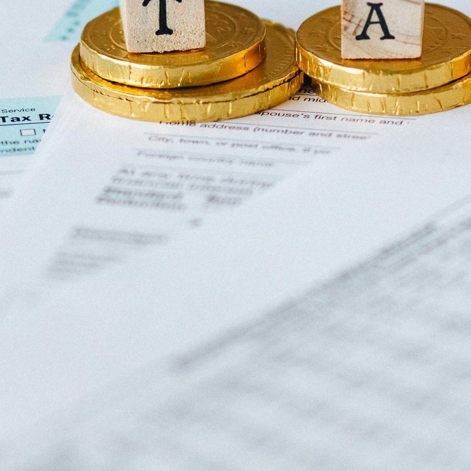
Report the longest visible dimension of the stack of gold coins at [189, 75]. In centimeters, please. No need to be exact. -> 4
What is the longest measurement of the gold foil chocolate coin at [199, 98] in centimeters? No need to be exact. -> 4
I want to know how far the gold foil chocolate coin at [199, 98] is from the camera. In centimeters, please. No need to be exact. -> 36
